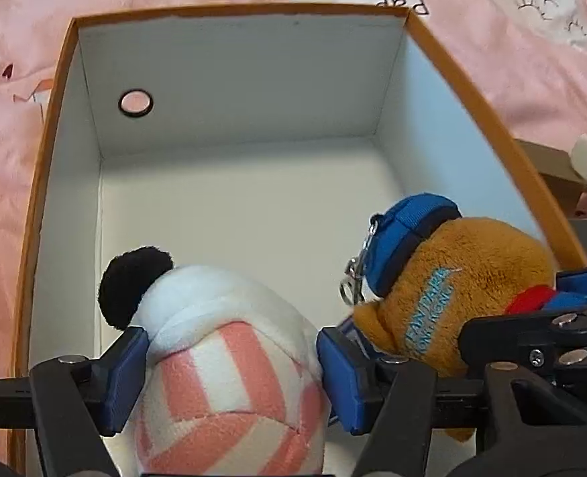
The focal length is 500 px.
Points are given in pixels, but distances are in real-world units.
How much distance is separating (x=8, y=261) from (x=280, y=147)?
0.666 feet

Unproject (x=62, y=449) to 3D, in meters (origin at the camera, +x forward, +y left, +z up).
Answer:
(0.066, 0.034, -0.033)

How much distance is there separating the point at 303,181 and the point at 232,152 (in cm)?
5.5

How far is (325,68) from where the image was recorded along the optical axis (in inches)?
12.60

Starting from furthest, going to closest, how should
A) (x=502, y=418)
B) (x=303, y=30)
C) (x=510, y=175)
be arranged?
1. (x=303, y=30)
2. (x=510, y=175)
3. (x=502, y=418)

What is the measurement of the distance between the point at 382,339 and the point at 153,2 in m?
0.410

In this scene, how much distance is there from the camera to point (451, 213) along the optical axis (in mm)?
191

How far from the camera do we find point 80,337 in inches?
8.65

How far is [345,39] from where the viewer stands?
0.997 feet

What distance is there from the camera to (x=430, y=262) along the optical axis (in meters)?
0.177

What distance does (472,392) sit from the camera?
96 mm

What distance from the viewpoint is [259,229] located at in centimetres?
31.7

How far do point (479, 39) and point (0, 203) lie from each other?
42.9cm

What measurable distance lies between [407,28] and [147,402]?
0.276 meters

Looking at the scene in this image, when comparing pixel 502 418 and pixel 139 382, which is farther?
pixel 139 382

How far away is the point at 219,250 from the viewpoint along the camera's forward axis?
11.95 inches

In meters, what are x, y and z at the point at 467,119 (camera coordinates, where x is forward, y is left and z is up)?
(0.259, -0.097, 0.064)

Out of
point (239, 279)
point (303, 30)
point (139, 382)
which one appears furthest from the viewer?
point (303, 30)

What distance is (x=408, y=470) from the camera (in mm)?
65

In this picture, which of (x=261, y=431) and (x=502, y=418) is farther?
(x=261, y=431)

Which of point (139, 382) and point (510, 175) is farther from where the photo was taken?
point (510, 175)

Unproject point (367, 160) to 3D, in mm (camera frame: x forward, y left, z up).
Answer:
(363, -55, 57)

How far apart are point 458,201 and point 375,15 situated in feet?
0.414
